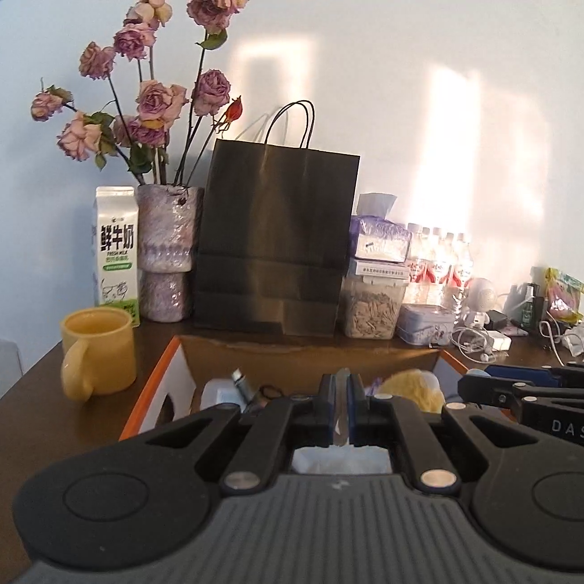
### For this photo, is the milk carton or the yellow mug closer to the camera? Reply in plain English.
The yellow mug, it seems.

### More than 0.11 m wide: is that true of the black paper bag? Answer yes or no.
yes

